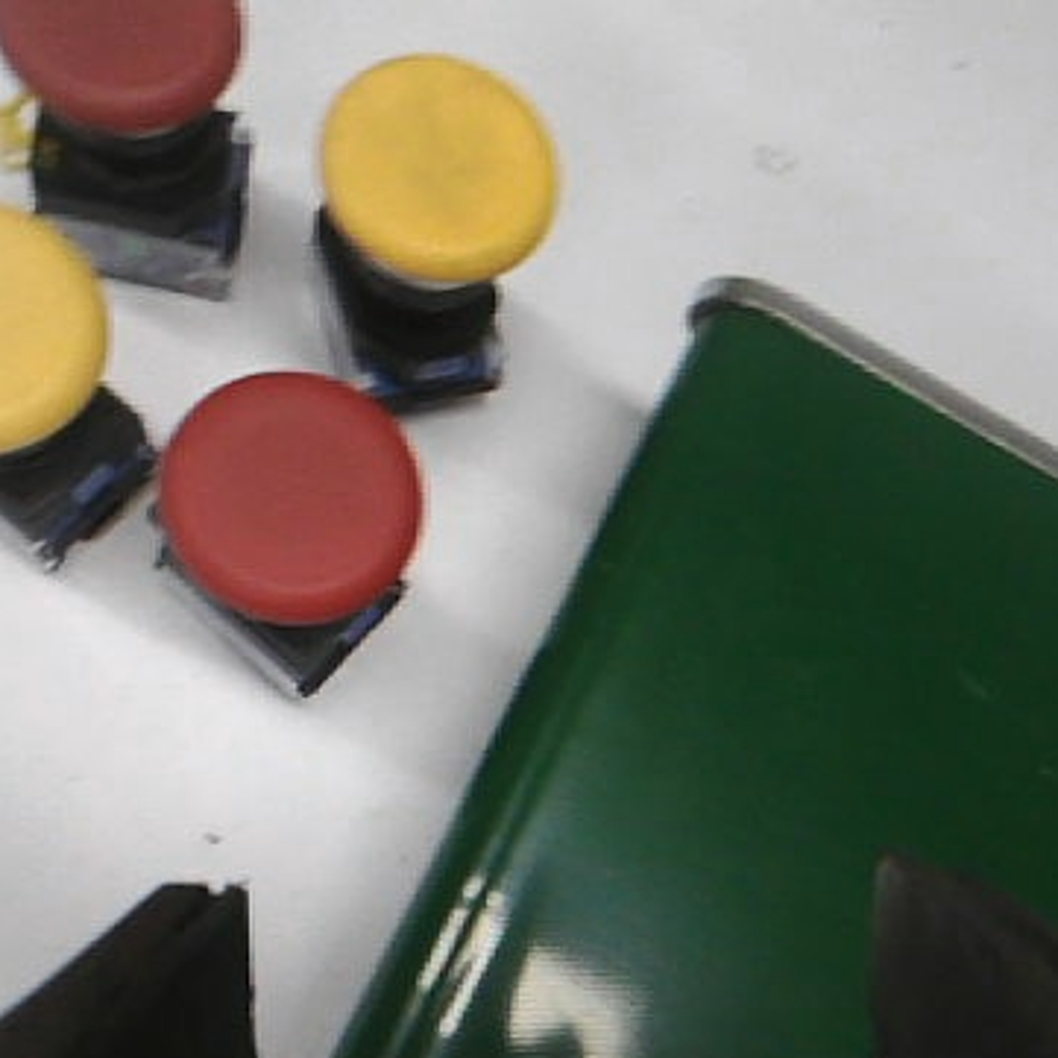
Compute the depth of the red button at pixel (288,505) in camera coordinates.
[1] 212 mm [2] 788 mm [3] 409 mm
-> 1
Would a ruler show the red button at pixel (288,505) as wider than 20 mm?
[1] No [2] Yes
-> 2
